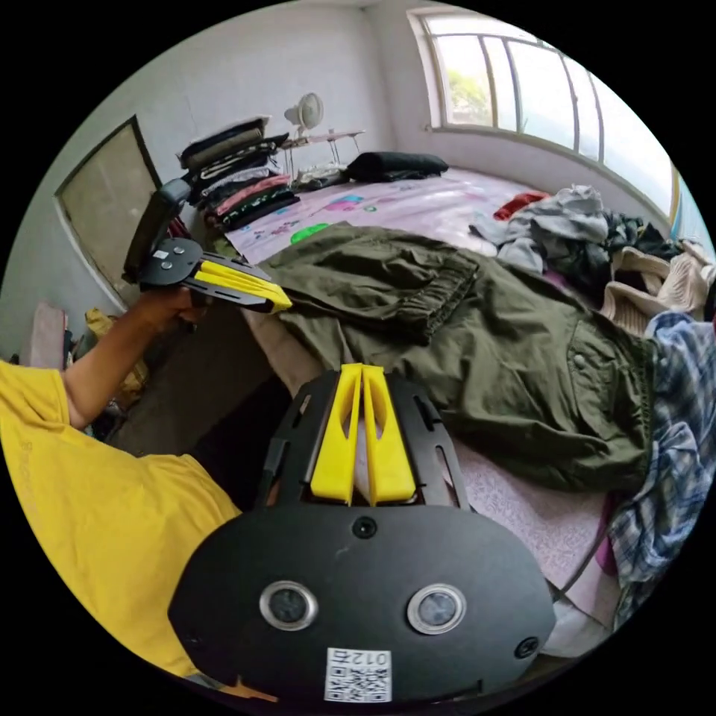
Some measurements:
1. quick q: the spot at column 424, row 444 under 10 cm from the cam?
yes
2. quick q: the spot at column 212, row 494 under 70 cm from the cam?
yes
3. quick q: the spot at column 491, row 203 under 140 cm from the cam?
yes
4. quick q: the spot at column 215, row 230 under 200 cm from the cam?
yes
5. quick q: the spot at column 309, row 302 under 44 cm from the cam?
yes
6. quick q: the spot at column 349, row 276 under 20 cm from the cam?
no
